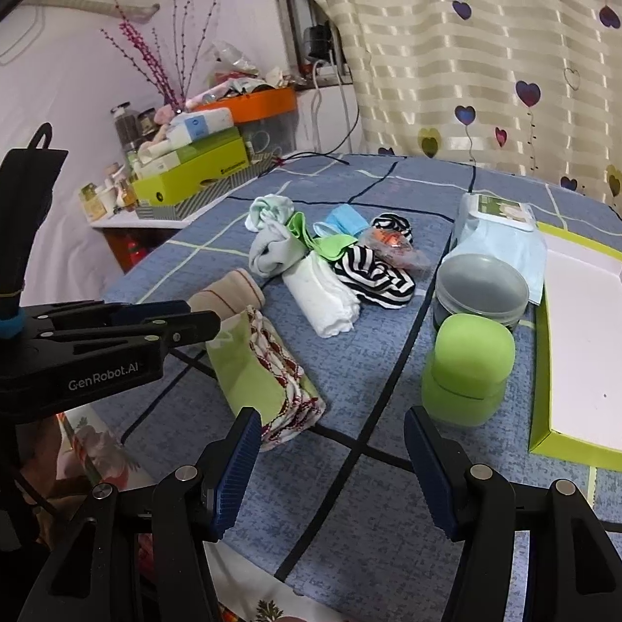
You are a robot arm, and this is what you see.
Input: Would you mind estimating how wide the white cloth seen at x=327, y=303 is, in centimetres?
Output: about 4.2 cm
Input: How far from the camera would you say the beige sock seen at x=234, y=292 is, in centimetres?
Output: about 25.7 cm
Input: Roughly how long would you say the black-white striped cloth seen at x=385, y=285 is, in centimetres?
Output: about 7.1 cm
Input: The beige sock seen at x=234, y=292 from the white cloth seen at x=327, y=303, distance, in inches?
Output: about 3.3 in
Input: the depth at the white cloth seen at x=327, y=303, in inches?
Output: about 10.0 in
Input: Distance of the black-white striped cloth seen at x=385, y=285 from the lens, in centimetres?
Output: about 25.2 cm
